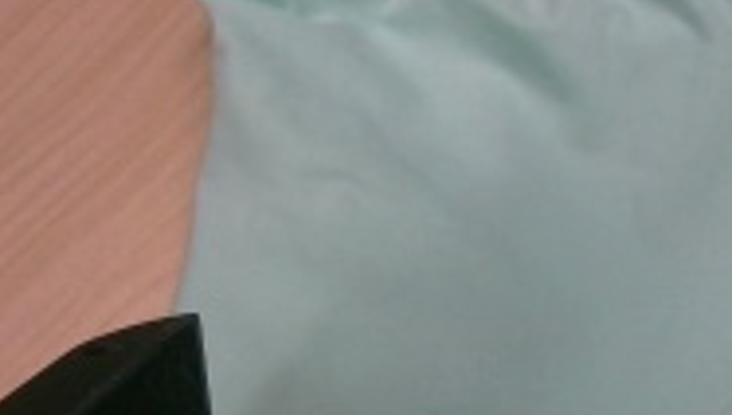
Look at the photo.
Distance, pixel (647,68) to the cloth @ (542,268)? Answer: Approx. 3 inches
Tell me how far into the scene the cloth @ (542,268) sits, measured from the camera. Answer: Approx. 7 inches
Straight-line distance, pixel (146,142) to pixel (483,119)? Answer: Approx. 3 inches
